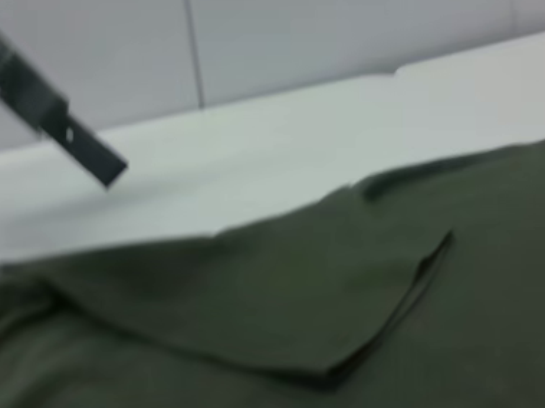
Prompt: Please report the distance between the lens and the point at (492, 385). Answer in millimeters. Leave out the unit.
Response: 396

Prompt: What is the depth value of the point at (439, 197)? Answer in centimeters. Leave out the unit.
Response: 60.8

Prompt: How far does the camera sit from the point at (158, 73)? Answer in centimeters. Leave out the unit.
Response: 88.7

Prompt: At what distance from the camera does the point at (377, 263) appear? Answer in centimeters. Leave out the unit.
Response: 51.6

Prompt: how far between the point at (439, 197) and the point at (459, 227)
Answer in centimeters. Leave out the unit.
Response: 5.2

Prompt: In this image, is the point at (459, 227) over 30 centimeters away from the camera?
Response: yes

